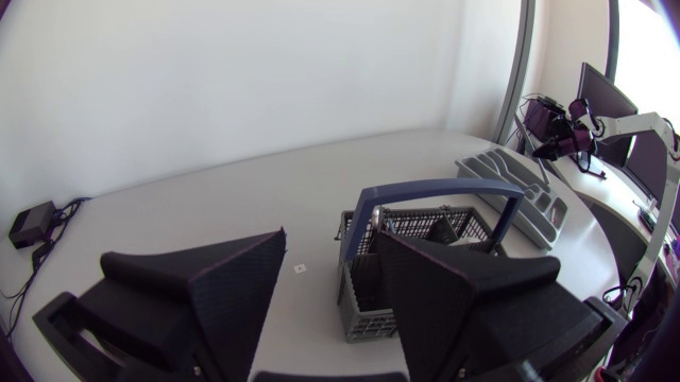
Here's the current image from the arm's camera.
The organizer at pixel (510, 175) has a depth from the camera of 61.2 centimeters.
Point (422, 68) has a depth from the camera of 77.3 centimeters.
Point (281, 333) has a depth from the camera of 27.3 centimeters.
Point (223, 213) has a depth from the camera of 46.2 centimeters.
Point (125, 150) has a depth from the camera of 45.5 centimeters.
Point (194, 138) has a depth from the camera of 54.8 centimeters.
